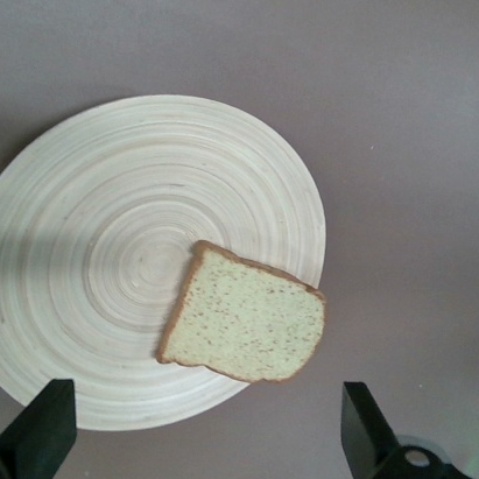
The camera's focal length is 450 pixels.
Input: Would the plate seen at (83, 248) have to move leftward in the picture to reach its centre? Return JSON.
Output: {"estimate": "no"}
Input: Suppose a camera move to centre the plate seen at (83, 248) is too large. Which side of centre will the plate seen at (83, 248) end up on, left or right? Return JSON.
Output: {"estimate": "right"}
